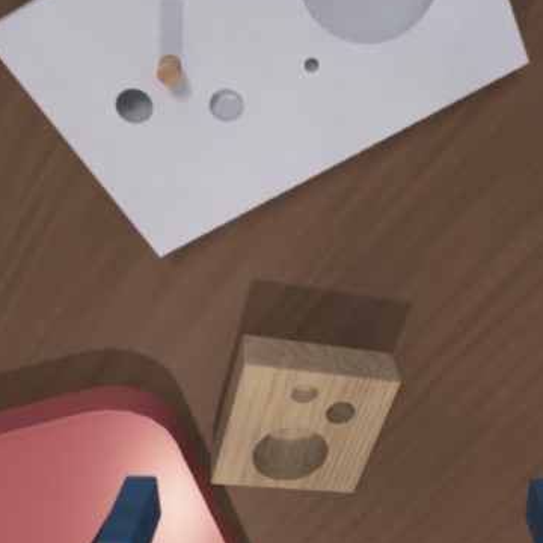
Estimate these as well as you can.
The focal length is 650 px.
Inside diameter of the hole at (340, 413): 1.3 cm
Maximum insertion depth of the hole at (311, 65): 0.5 cm
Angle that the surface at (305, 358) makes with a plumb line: 0°
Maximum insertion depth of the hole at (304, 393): 0.3 cm
